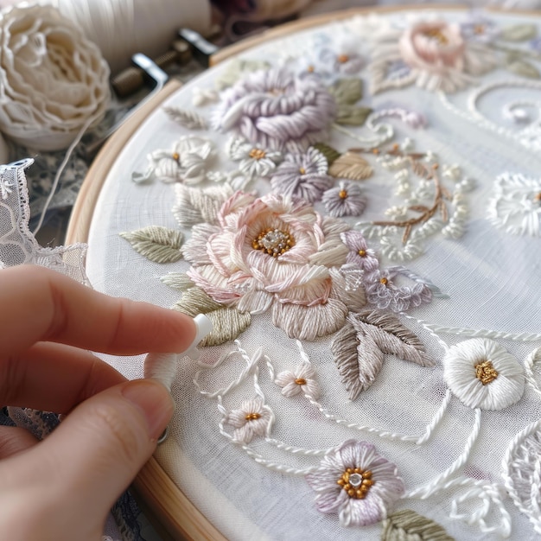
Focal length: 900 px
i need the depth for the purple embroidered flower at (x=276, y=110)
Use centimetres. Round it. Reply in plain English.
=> As far as I can tell, the purple embroidered flower at (x=276, y=110) is 36 centimeters from the camera.
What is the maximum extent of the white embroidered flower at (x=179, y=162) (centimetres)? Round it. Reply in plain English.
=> Tip to tip, the white embroidered flower at (x=179, y=162) measures about 3 centimeters.
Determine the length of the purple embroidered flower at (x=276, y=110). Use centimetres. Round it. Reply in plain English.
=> Tip to tip, the purple embroidered flower at (x=276, y=110) measures about 5 centimeters.
